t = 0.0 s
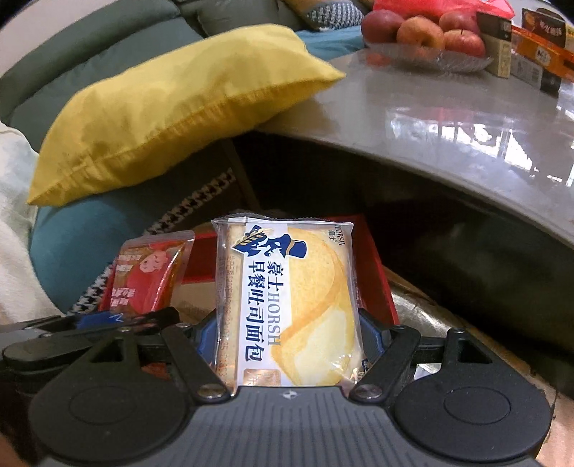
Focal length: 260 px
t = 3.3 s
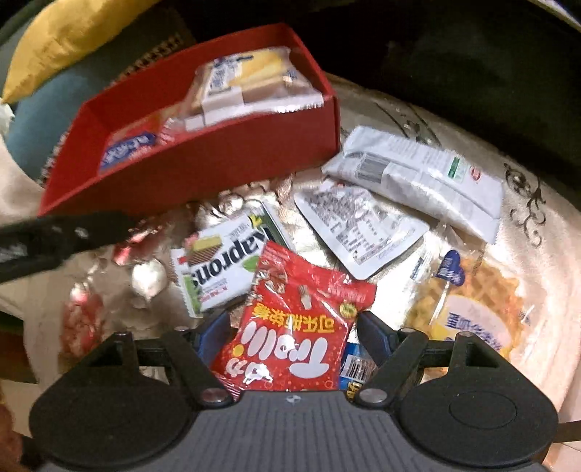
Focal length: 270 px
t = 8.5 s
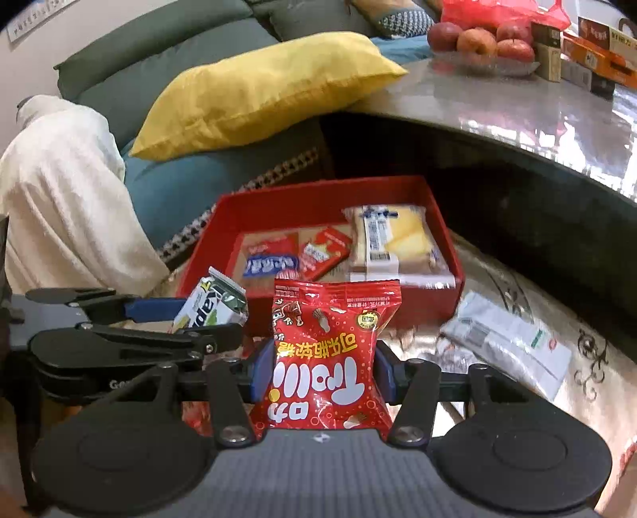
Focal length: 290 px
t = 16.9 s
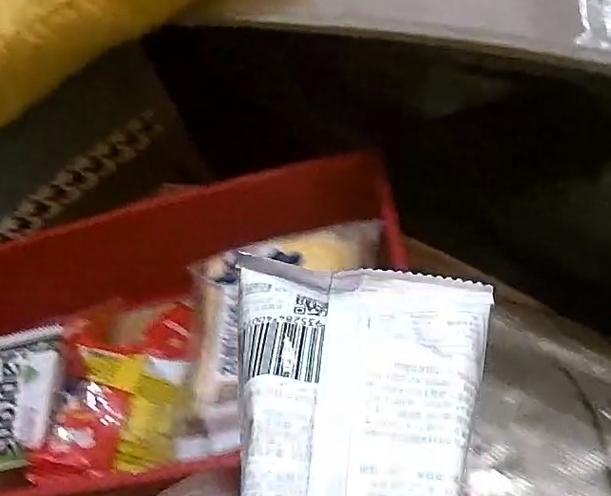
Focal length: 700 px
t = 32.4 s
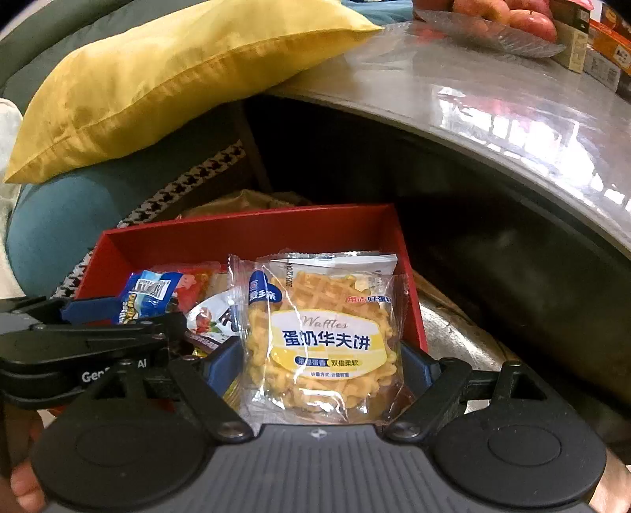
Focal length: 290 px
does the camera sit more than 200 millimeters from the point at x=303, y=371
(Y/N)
N
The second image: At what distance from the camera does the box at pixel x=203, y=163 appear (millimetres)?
Around 184 millimeters.
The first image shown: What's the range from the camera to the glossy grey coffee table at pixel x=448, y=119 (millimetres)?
197 millimeters, roughly.
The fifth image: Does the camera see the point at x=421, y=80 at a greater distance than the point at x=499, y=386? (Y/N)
Y
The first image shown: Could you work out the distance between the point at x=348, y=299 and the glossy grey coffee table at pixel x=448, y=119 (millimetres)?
I get 202 millimeters.
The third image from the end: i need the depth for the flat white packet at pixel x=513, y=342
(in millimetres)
Estimated at 231 millimeters.
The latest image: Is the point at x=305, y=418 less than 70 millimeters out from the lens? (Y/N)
N
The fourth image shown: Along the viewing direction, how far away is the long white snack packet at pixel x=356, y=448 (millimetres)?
127 millimeters.
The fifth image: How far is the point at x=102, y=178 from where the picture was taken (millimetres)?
About 226 millimeters from the camera.
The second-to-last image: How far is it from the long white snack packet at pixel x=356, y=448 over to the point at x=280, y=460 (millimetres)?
14 millimeters
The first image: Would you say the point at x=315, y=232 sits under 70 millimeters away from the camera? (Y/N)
N
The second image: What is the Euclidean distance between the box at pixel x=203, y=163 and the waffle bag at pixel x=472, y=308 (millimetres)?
Roughly 201 millimeters.
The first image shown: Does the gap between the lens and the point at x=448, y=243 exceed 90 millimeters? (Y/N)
Y
